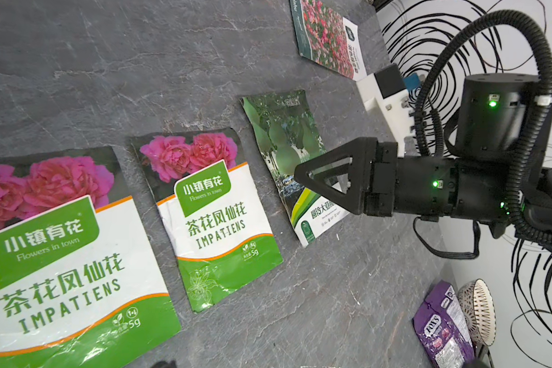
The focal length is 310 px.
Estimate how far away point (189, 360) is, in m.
0.251
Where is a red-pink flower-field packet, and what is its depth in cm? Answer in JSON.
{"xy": [37, 248], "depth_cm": 19.5}
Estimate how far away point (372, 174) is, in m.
0.285
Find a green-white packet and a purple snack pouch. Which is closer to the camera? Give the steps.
Green-white packet: at (196, 168), depth ≈ 28.7 cm
Purple snack pouch: at (439, 318), depth ≈ 53.2 cm
Depths: 28.7 < 53.2
Closer to the camera: green-white packet
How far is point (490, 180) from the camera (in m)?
0.278
